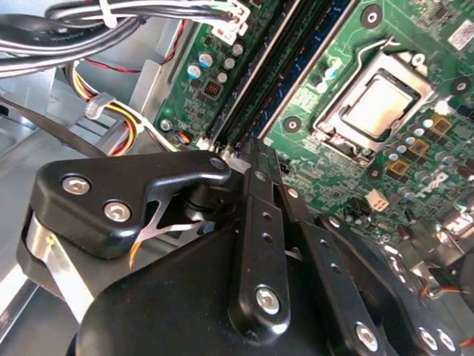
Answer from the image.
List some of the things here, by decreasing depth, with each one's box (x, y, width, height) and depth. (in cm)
white power connector: [366, 189, 24, 23], 21.8 cm
green motherboard: [261, 0, 213, 243], 21.6 cm
white power connector: [212, 0, 39, 45], 14.6 cm
black cable bundle: [0, 0, 231, 79], 11.8 cm

